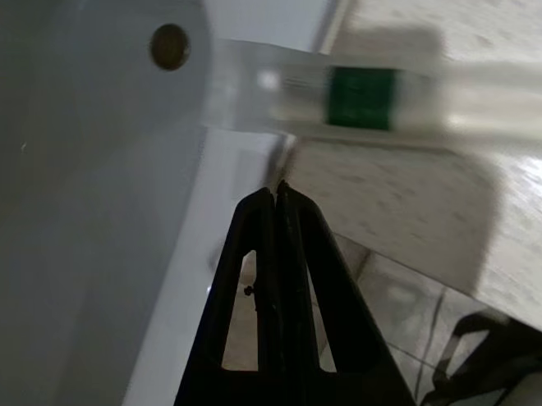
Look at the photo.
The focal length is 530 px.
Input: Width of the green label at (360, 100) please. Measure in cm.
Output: 3 cm
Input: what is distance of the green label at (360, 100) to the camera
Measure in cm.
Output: 23 cm
